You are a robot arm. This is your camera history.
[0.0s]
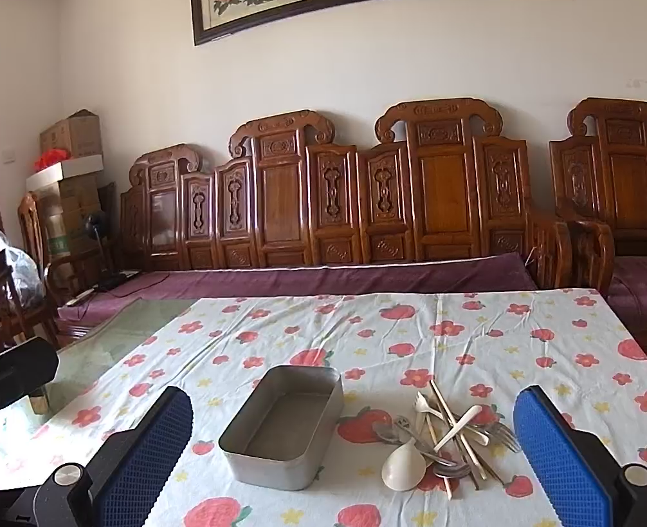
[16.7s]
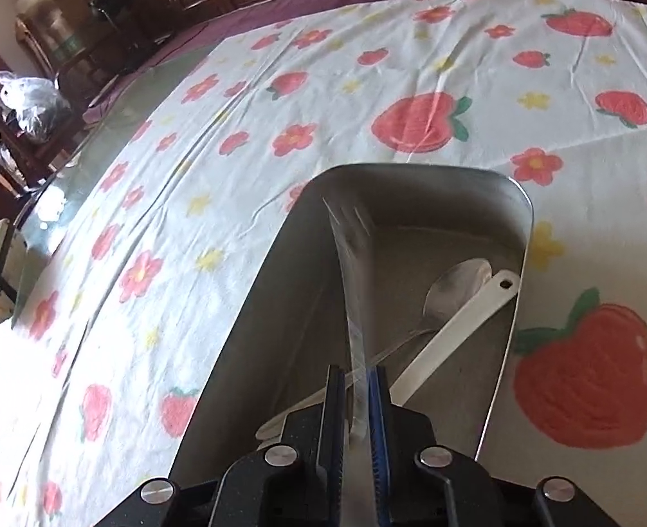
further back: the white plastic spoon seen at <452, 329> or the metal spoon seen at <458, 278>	The metal spoon
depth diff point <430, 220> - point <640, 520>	0.12 m
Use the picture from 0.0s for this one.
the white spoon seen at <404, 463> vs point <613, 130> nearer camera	The white spoon seen at <404, 463>
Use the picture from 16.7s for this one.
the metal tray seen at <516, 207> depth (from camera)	0.17 m
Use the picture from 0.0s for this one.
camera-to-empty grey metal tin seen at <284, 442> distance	0.52 m
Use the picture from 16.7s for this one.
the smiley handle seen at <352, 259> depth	0.23 m
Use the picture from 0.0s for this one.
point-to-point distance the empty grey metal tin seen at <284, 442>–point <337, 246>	1.21 m
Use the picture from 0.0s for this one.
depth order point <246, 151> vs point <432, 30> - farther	Point <246, 151>
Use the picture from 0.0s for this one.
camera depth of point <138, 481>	0.08 m
